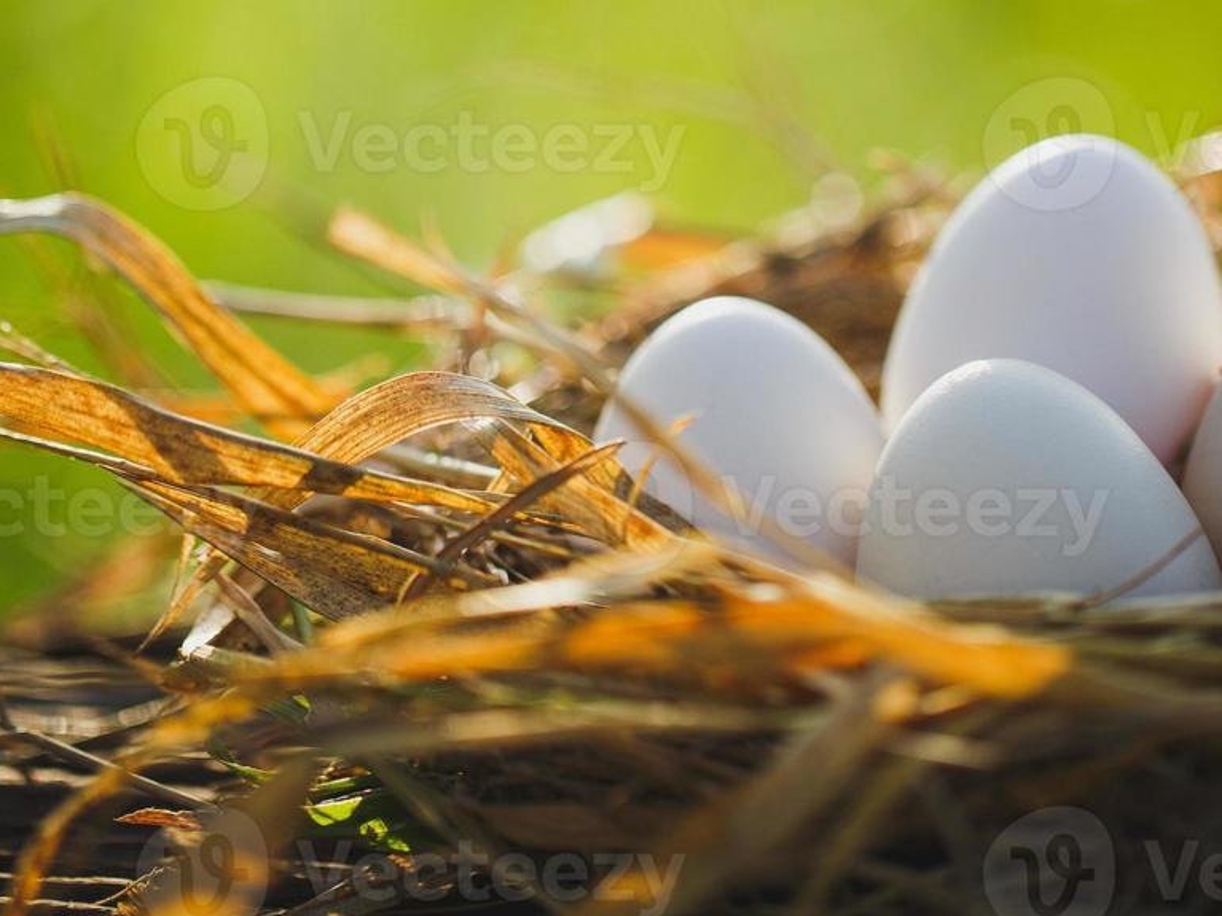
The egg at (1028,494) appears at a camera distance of 29 cm.
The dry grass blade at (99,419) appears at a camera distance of 29 cm.
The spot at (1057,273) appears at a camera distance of 34 cm.
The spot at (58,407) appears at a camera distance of 29 cm.
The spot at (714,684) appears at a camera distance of 25 cm.
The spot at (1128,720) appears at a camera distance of 24 cm.
